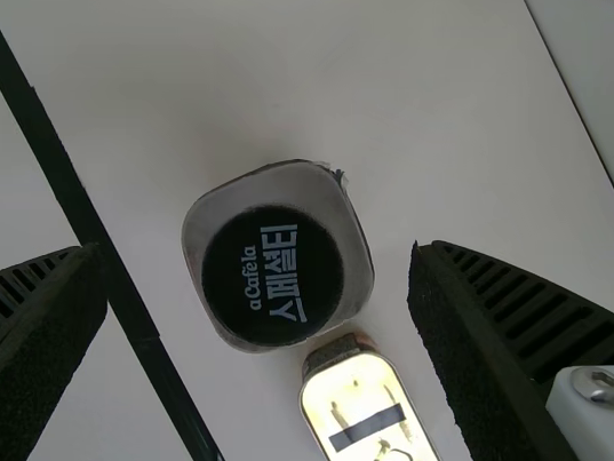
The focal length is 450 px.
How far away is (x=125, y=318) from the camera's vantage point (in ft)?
0.93

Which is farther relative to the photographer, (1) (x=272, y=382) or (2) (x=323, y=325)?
(1) (x=272, y=382)

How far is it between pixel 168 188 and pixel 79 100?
8.0 cm

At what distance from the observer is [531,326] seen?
0.269 ft

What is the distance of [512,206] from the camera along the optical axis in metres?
0.29

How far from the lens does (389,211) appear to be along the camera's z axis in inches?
11.25

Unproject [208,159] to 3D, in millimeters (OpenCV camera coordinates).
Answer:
(-62, -45, 281)

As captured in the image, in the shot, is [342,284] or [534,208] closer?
[342,284]

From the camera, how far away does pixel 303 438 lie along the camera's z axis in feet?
0.95

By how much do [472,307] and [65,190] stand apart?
26.9 centimetres

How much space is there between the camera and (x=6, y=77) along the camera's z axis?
0.901ft

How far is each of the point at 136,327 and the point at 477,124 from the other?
252mm

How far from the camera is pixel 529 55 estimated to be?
0.28 m

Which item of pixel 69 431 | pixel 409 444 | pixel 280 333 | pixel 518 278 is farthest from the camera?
pixel 69 431

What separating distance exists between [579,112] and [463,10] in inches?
3.83

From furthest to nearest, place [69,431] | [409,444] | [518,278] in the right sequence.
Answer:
[69,431] > [409,444] > [518,278]

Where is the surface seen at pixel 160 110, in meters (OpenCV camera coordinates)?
(-0.092, -0.076, 0.278)

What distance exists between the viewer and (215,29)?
27.7 centimetres

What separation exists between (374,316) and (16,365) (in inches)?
9.31

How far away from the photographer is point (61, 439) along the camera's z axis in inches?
11.25

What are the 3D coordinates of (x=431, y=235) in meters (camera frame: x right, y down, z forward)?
(0.079, 0.003, 0.287)

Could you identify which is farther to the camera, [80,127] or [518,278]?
[80,127]

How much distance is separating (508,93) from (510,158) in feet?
0.13
